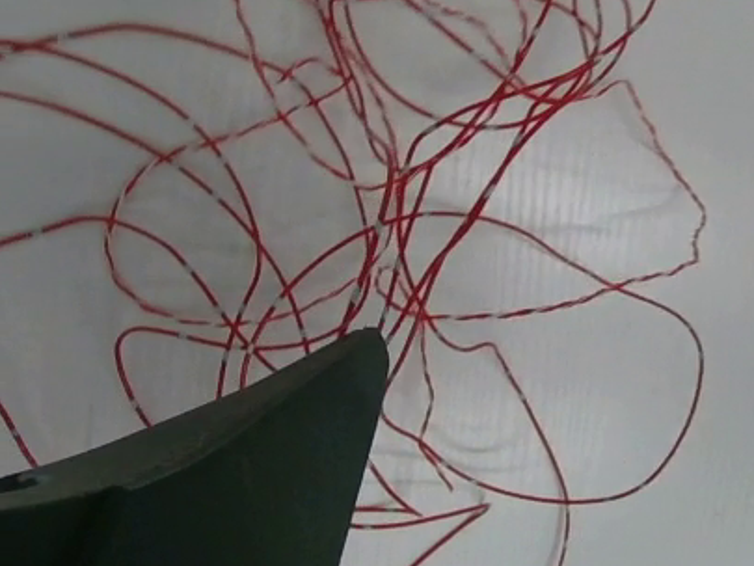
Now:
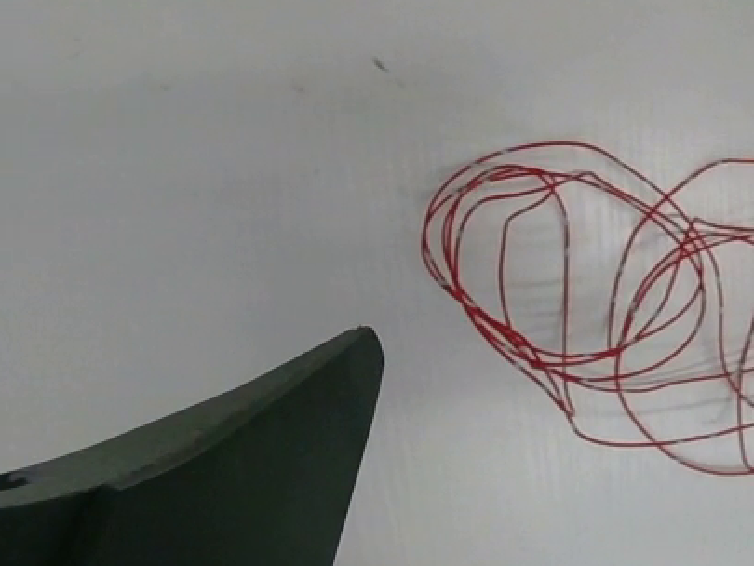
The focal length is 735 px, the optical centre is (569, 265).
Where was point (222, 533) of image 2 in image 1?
on the gripper
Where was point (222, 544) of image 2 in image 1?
on the gripper
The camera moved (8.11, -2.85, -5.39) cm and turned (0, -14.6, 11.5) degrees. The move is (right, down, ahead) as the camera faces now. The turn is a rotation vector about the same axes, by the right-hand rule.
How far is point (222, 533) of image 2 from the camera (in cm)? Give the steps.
In image 1: it moves with the camera, so can't triangulate
Depth ≈ 9.0 cm
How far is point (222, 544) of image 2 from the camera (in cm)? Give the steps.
In image 1: it moves with the camera, so can't triangulate
Depth ≈ 9.0 cm
